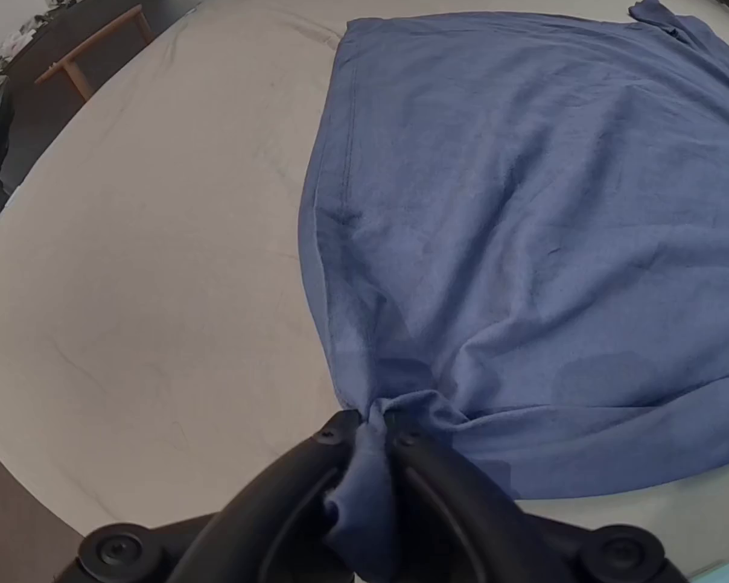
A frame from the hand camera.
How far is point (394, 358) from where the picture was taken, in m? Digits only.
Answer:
0.141
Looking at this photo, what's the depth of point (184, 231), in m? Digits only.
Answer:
0.219
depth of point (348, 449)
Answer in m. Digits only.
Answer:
0.090
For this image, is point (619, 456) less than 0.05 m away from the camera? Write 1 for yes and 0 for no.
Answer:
0
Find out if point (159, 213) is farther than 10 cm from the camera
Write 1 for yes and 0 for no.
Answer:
1
